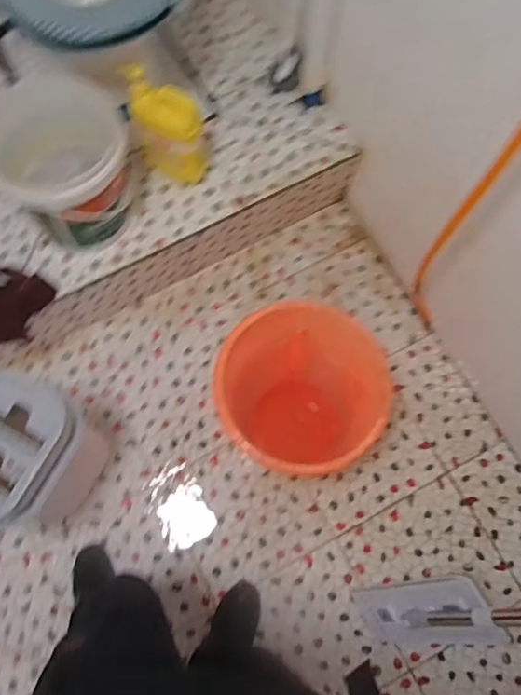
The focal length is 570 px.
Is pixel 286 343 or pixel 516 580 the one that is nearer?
pixel 286 343

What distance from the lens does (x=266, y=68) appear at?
1.425 m

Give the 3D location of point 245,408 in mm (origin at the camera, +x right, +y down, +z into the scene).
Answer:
(-33, 125, 1150)

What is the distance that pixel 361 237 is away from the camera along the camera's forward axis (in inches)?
58.70

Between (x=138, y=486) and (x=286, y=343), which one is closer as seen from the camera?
(x=286, y=343)

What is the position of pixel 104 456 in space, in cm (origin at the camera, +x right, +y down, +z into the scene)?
(-36.2, 25.4, 128.8)

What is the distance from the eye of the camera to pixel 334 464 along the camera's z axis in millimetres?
1034

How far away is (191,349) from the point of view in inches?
54.59

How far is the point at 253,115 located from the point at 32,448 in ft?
3.038

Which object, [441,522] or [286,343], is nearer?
[286,343]

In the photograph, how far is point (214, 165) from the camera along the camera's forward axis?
4.297 feet

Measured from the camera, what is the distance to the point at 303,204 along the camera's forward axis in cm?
140.1

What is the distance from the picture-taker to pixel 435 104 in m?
1.074

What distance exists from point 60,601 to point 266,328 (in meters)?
0.735

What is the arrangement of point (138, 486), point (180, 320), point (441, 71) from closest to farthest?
1. point (441, 71)
2. point (138, 486)
3. point (180, 320)

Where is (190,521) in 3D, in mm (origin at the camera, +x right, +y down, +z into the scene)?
(-163, 399, 1287)

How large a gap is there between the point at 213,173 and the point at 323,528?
0.846 meters

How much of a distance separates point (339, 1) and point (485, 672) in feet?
4.604

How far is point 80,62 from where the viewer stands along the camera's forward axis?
119.8cm

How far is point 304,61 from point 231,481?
0.972 m

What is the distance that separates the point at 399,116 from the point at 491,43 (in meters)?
0.320

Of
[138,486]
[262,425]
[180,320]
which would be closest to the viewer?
[262,425]

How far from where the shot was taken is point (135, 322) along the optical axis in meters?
1.400
